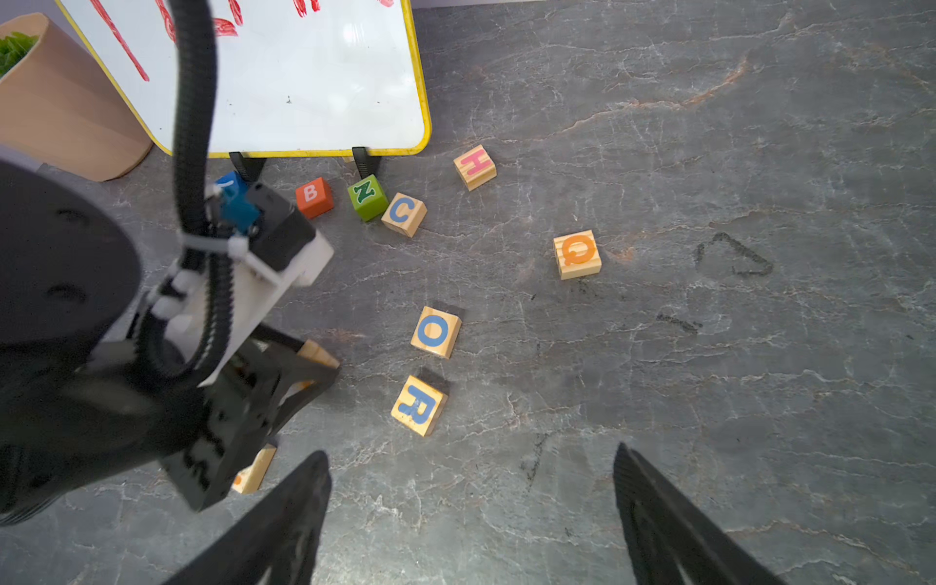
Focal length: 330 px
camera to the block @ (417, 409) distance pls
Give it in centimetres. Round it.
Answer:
23 centimetres
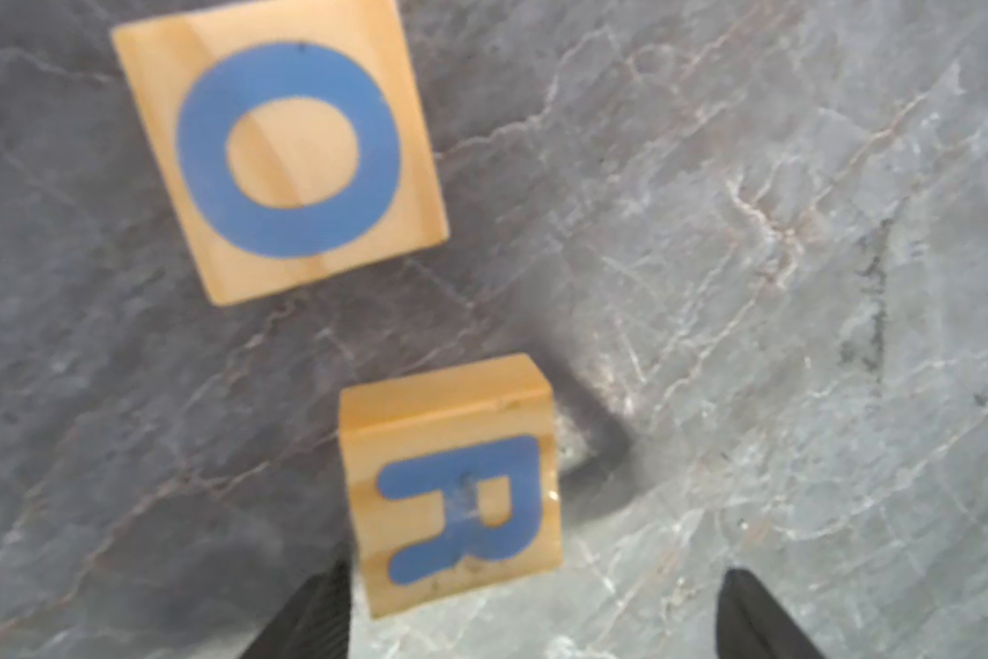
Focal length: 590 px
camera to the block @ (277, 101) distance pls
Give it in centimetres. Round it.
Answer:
7 centimetres
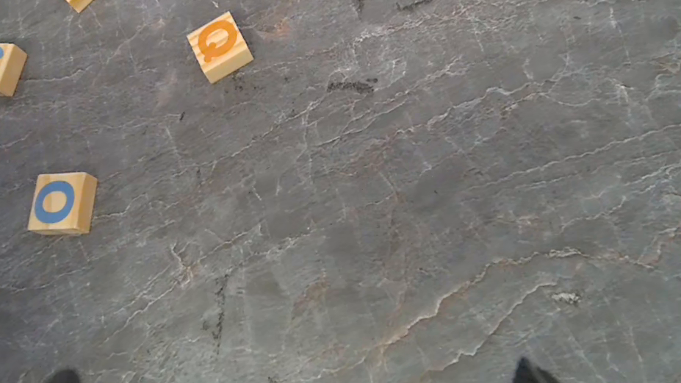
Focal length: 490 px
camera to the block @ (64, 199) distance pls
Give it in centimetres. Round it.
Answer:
28 centimetres
